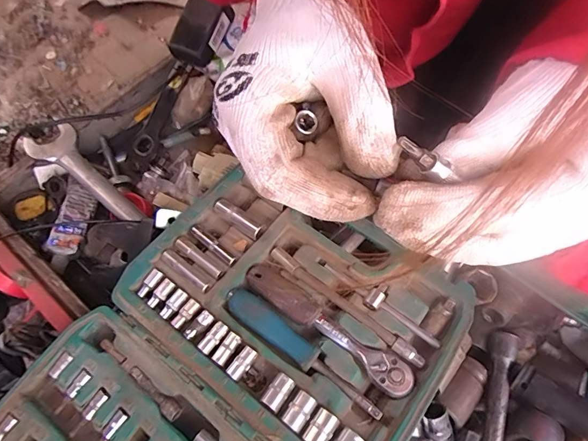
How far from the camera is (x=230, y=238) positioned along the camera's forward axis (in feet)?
1.246

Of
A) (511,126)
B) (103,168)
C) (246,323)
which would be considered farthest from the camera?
(103,168)

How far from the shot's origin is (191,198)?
1.499 ft

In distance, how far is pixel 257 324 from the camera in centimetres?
33.1

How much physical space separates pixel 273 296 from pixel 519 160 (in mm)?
217

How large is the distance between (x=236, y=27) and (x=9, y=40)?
1.486 meters

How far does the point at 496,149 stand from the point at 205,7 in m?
0.407

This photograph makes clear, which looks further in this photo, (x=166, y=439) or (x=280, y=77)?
(x=166, y=439)

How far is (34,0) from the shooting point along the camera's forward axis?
1.687 metres

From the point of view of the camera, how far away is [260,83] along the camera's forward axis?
0.183 metres

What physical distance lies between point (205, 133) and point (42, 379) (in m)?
0.307

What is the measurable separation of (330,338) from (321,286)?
45 millimetres

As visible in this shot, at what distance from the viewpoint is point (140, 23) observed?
164.4 centimetres

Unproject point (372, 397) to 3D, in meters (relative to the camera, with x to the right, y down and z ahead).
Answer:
(0.061, 0.136, 0.322)

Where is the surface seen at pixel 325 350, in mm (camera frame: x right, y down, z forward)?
(24, 100, 325)

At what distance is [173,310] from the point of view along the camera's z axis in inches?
13.26

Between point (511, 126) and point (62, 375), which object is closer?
point (511, 126)

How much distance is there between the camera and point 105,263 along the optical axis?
0.412m

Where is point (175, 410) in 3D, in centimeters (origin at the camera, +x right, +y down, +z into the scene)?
(-8.5, 13.6, 30.2)

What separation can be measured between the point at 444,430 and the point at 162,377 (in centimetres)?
22.6

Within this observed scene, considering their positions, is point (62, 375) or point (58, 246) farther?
point (58, 246)

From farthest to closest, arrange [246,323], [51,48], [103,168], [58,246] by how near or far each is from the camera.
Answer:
[51,48]
[103,168]
[58,246]
[246,323]

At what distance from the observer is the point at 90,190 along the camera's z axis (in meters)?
0.456
